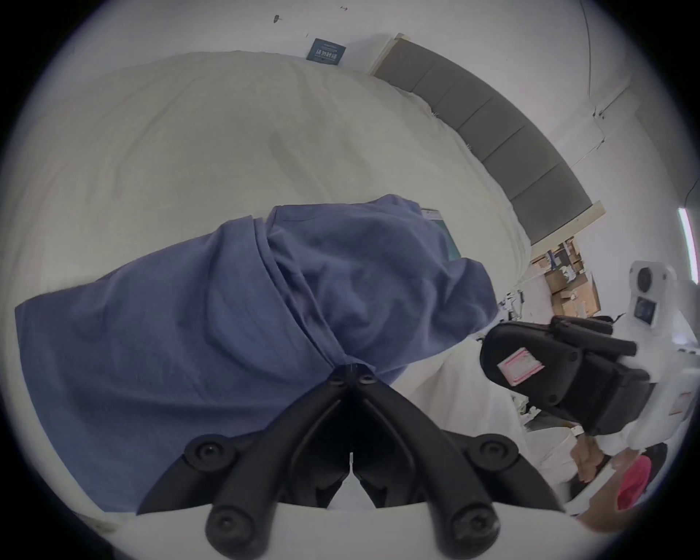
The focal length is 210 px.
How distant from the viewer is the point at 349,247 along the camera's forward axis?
0.487 ft

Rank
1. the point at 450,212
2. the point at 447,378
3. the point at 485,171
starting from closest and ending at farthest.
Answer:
1. the point at 447,378
2. the point at 450,212
3. the point at 485,171

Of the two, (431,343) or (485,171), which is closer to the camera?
(431,343)

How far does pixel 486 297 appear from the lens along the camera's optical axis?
0.143m

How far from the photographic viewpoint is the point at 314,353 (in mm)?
120

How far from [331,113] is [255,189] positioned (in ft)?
0.822

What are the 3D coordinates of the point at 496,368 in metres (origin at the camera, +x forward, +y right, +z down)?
(0.094, 0.085, 0.051)

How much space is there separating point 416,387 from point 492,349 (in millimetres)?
103

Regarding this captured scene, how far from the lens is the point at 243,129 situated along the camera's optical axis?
183 millimetres

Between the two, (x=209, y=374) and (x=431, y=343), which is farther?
(x=431, y=343)

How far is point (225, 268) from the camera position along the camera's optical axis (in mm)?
120

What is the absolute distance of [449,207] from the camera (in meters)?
0.331

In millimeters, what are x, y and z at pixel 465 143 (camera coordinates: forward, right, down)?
(542, 396, -474)

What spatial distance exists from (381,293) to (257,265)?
0.277 ft

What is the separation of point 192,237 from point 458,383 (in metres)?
0.306

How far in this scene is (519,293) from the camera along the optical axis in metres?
1.820

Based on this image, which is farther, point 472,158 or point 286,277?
point 472,158

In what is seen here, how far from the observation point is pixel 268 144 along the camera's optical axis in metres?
0.191

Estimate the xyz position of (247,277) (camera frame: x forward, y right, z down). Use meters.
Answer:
(0.121, -0.065, -0.002)

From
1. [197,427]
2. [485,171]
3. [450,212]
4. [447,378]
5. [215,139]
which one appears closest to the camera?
[197,427]

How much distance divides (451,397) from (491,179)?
661 millimetres

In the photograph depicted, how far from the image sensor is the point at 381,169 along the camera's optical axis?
271mm

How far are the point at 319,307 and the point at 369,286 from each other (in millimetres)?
37
